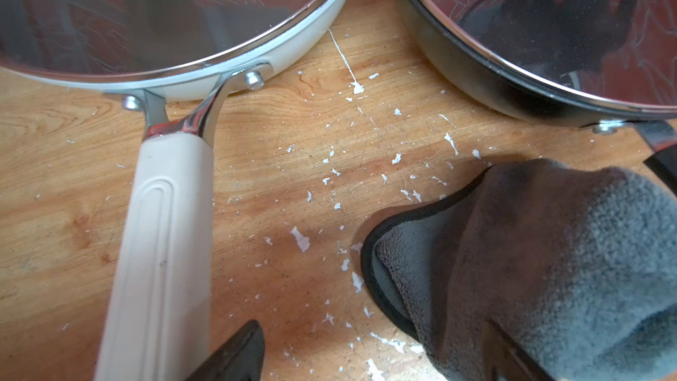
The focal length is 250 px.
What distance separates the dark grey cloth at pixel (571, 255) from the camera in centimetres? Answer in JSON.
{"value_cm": 10.5}
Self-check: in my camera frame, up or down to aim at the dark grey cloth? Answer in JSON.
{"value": "up"}
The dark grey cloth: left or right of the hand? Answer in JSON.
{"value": "right"}
